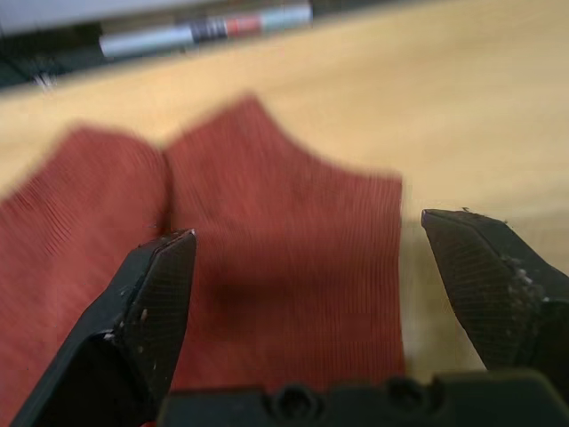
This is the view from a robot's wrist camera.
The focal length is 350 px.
- please estimate depth for the point at [366, 205]
[centimeters] Say it as you would aloud.
- Thirteen centimetres
- Which is the closer of the two, the point at [153, 207] or the point at [176, 318]?
- The point at [176, 318]
- how far is it the point at [153, 207] to the point at [272, 251]
[centimeters] Say it as you would aloud.
- Five centimetres
- Let me know whether the point at [189, 174] is farther from the camera than 32 centimetres. Yes or no?
- No
- Which is at a greater distance from the camera, the point at [272, 251] or the point at [501, 321]?
- The point at [272, 251]
- Compute the norm of the vector from the point at [176, 318] to the point at [501, 321]. [centimeters] Say it as you would aloud.
- Seven centimetres
